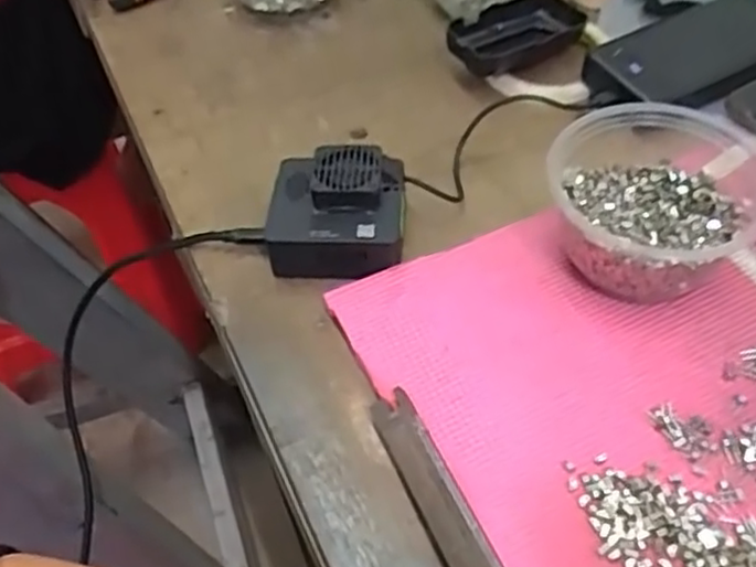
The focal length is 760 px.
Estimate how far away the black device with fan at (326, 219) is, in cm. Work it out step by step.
Endpoints: (268, 212), (406, 212)
True size ≈ 8.3 cm
Size in the image = 406 - 268 = 138 px
Distance from the camera = focal length × true size / size in the image = 760 × 8.3 / 138 = 45.7 cm
